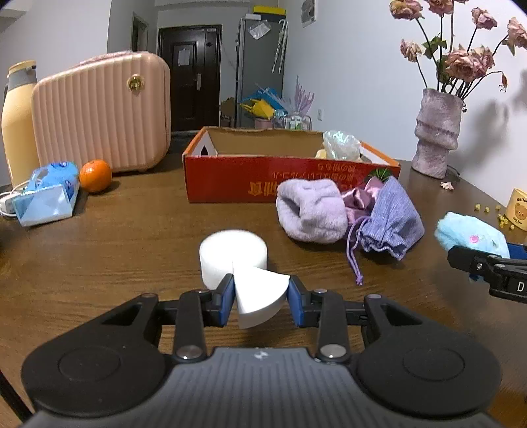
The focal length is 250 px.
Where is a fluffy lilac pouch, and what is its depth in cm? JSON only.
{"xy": [311, 211], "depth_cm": 23.3}
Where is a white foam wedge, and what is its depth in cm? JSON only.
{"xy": [259, 295], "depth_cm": 13.4}
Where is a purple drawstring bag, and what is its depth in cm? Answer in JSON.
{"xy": [389, 217], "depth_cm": 24.4}
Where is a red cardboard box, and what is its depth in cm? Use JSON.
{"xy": [263, 178], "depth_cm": 32.8}
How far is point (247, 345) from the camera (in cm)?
16.1
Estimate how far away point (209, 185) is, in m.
0.326
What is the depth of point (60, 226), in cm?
26.8
